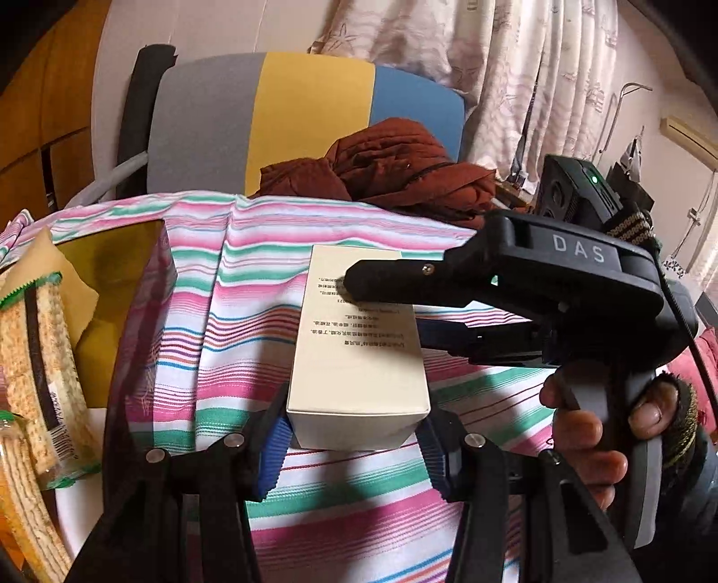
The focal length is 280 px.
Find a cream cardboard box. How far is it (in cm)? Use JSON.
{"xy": [357, 385], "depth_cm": 10.2}
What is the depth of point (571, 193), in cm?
9.2
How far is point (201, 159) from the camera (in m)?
0.686
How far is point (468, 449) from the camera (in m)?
0.073
